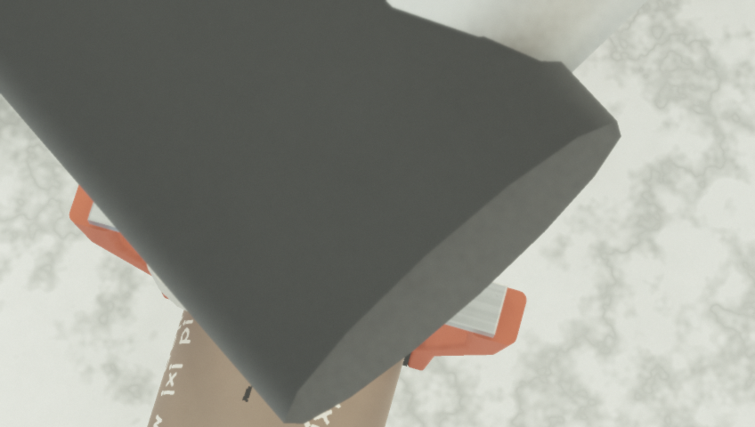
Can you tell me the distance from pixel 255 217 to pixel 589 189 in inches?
18.77

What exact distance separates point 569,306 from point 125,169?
0.455 metres

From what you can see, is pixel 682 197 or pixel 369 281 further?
pixel 682 197

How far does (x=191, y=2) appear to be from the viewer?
38.7 cm

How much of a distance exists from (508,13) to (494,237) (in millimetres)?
50

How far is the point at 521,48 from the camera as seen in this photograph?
401mm

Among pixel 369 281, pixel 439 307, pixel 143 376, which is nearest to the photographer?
pixel 369 281

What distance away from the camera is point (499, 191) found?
377mm

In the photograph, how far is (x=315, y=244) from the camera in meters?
0.381

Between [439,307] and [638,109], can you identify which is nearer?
[439,307]

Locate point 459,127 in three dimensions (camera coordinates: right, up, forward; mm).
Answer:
(16, 17, 381)

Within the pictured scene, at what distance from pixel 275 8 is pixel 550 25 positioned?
2.26 inches

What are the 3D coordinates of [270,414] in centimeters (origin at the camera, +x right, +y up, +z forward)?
(-3.4, -6.4, 61.8)

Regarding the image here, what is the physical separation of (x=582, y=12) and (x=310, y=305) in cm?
8.3

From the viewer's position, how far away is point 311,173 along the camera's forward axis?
1.248ft

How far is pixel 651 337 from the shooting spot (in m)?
0.830

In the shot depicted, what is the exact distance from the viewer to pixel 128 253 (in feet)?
1.973

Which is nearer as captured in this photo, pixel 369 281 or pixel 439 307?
pixel 369 281

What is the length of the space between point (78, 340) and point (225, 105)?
462 mm

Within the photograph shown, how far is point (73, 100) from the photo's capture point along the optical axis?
0.404 m

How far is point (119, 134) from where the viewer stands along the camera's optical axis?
39.9 centimetres

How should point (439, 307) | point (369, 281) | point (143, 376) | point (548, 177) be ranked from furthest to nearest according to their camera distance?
point (143, 376), point (439, 307), point (548, 177), point (369, 281)

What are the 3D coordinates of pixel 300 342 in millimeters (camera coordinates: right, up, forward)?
(-15, -26, 388)
